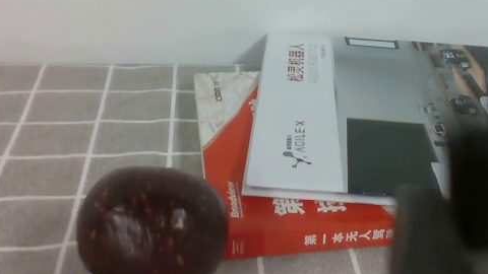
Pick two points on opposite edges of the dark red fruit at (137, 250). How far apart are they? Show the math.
Actual span ≈ 6.1 cm
Edges: (77, 246), (221, 257)
Apparent span = sqrt((221 - 77)^2 + (257 - 246)^2) = 144 px
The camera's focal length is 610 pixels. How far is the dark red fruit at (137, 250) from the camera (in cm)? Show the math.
Distance from the camera = focal length * actual span / apparent span = 610 * 6.1 / 144 = 25.8 cm
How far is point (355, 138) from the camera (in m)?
0.39
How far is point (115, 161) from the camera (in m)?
0.39
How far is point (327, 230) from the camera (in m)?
0.32
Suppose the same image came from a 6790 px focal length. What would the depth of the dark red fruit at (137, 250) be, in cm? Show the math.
Distance from the camera = focal length * actual span / apparent span = 6790 * 6.1 / 144 = 287.6 cm
